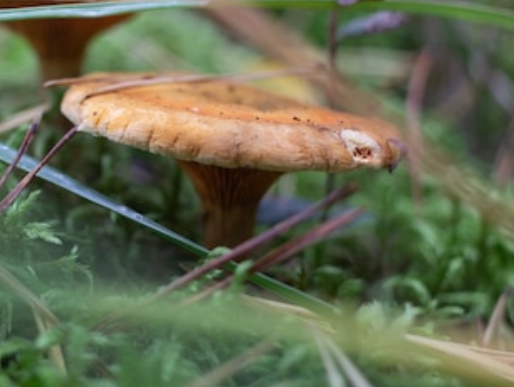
| the thin twig at (256, 241) range from camera | 19.5 cm |
| viewer distance to the mushroom at (227, 138) | 19.0 cm |
| line length the thin twig at (256, 241) to pixel (148, 318) | 2.1 cm |
| real distance the mushroom at (227, 138) to pixel (59, 307) | 3.5 cm |
